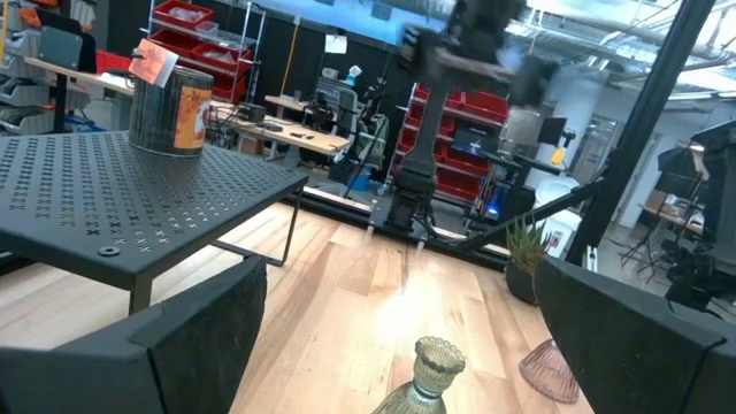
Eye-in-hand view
What's the range from the camera to point (530, 36) in cm? Number only. Answer: 404
point (386, 147) vs point (614, 375), which is further away Answer: point (386, 147)
am i right that point (328, 94) is further from camera than point (267, 336) Answer: yes
I want to know how far point (329, 76) is from the camera. Report lengths in cm. Number only. Answer: 388
Judge whether point (358, 292) lies more than 30 centimeters away from the camera. Answer: yes
